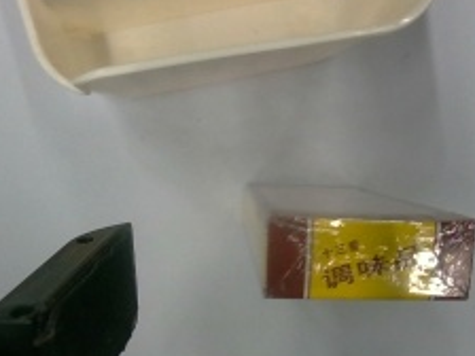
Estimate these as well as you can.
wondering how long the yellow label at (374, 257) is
Approximately 3.5 cm
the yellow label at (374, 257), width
Approximately 2.1 cm
